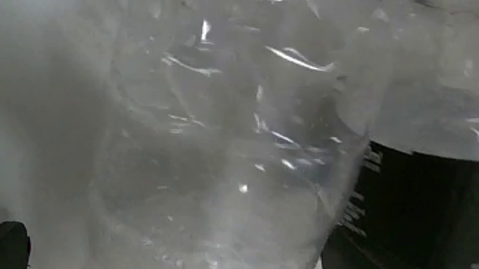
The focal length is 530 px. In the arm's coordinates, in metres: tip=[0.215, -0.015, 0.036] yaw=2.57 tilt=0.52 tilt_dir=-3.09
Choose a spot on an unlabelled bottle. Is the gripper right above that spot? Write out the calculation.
Unlabelled bottle: at (215, 211)
Where the gripper would land: (168, 229)
Error right in the picture ≈ 0.012 m
Error up in the picture ≈ 0.005 m
Picture right, in the arm's axes = (cos(yaw), sin(yaw)) = (cos(2.57), sin(2.57)) = (-0.841, 0.541)
Picture up, in the arm's axes = (-sin(yaw), cos(yaw)) = (-0.541, -0.841)
Move = error right * picture right + error up * picture up = 0.012 * (-0.841, 0.541) + 0.005 * (-0.541, -0.841) = (-0.013, 0.002) m
Goal = tip + move = (0.215, -0.015) + (-0.013, 0.002) = (0.202, -0.013) m
Length of the move = sqrt((-0.013)^2 + 0.002^2) = 0.013 m
Lined up (within 0.02 m)? 0.013 < 0.02, so yes
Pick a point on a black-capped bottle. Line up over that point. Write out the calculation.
Black-capped bottle: at (464, 156)
Where the gripper would land: (168, 229)
Error right in the picture ≈ 0.071 m
Error up in the picture ≈ 0.023 m
Picture right, in the arm's axes = (cos(yaw), sin(yaw)) = (cos(2.57), sin(2.57)) = (-0.841, 0.541)
Picture up, in the arm's axes = (-sin(yaw), cos(yaw)) = (-0.541, -0.841)
Move = error right * picture right + error up * picture up = 0.071 * (-0.841, 0.541) + 0.023 * (-0.541, -0.841) = (-0.072, 0.019) m
Goal = tip + move = (0.215, -0.015) + (-0.072, 0.019) = (0.143, 0.004) m
Length of the move = sqrt((-0.072)^2 + 0.019^2) = 0.074 m
Lined up before the move (within 0.02 m)? 0.074 >= 0.02, so no
